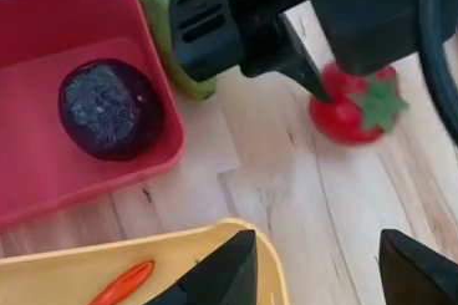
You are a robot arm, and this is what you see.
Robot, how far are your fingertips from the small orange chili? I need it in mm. I estimate 209 millimetres.
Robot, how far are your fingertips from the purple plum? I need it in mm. I estimate 190 millimetres.
